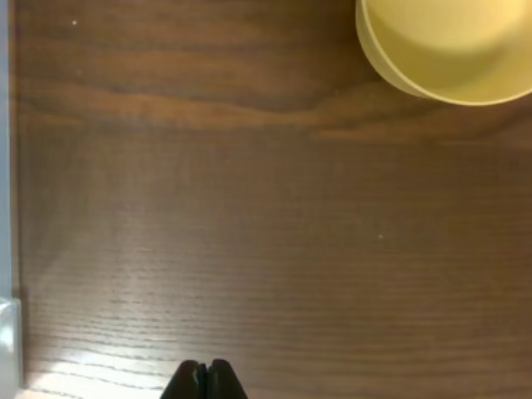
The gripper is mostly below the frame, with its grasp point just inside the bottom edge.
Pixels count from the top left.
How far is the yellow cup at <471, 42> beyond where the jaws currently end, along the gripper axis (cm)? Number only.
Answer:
21.6
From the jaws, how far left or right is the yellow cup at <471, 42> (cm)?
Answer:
right by 15.8
